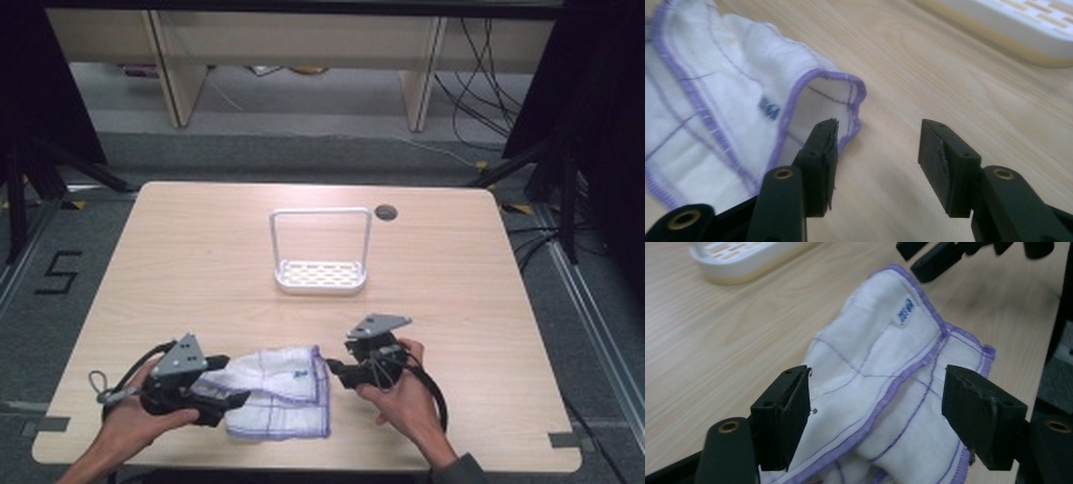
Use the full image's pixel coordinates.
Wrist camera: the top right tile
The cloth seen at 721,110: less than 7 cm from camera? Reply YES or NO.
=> NO
